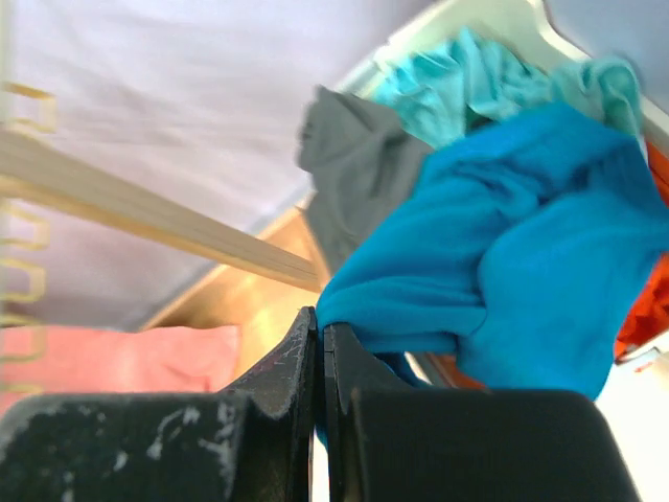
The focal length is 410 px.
The depth of the point at column 644, row 345 is 0.262 m.
Along the camera's viewing axis, the point at column 318, row 346 is 0.105 m out.
Comparing the point at column 90, row 368 and the point at column 85, row 39, the smaller distance from the camera belongs to the point at column 85, row 39.
As for the point at column 91, row 22 and the point at column 201, row 80, the farther away is the point at column 201, row 80.
The point at column 307, row 136 lies at roughly 0.430 m from the camera.
Measured point to point, the point at column 644, row 345 and the point at column 318, row 346 are 0.261 m apart.
